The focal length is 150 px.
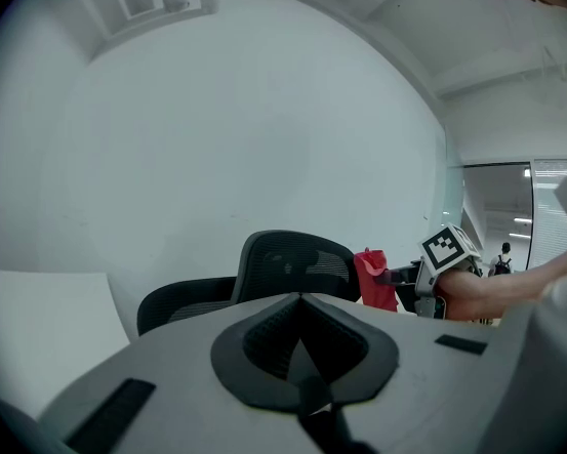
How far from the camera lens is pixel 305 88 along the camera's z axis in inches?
21.25

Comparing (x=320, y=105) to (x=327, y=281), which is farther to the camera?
(x=320, y=105)

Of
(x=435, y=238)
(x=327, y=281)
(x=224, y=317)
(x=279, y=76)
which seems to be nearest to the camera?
(x=224, y=317)

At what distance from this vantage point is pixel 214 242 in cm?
53.0

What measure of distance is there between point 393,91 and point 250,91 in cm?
102.1

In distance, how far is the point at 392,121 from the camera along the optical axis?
719mm

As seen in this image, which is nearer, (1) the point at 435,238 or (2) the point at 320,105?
(1) the point at 435,238

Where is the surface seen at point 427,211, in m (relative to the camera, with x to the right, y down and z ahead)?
(1.141, -0.110, 0.936)

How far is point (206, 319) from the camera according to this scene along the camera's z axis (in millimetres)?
74

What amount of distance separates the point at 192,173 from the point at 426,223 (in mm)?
1539

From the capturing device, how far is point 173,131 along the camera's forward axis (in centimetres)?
43.1

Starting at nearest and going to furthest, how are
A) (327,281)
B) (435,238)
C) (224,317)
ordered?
(224,317), (435,238), (327,281)

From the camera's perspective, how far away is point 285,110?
1.753 ft

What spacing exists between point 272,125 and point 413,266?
0.63m

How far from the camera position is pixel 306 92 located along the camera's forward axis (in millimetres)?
545

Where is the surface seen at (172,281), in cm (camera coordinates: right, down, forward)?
(-40.4, 19.9, 49.5)

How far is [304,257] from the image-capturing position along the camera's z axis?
29.2 cm

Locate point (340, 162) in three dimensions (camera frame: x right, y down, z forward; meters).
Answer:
(0.259, -0.295, 0.639)

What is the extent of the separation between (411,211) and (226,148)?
3.815 ft

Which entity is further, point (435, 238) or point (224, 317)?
point (435, 238)

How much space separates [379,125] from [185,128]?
3.183ft

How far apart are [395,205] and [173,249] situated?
44.14 inches

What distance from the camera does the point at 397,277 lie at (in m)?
0.25
